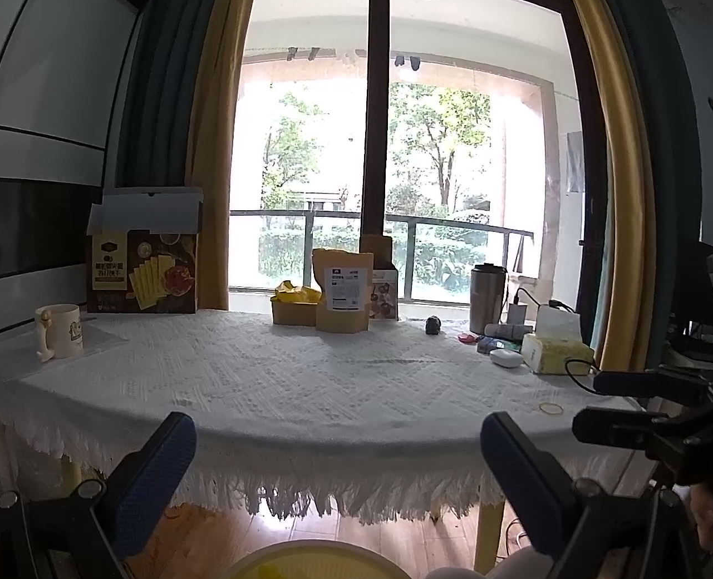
Find the distance between the curtained balcony door at (x=375, y=148) and the camera. (Unit: metres) 1.03 metres
So how far is the spot at (x=399, y=86) from the spot at (x=598, y=342)? (Unit: metres) 2.30 metres
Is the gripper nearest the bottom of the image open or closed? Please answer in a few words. It is open.
Where along the depth axis is the spot at (x=598, y=342), counting from the camera? (Unit: metres) 0.88 metres
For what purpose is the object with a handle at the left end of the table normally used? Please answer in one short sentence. It is a mug, normally used for drinking beverages.
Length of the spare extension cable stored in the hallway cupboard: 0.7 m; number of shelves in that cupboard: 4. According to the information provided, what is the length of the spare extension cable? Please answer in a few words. 0.7 m
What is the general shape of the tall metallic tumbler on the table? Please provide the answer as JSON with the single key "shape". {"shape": "cylindrical"}
Depth reading at the spot at (x=399, y=86)? (Unit: metres) 2.32 metres
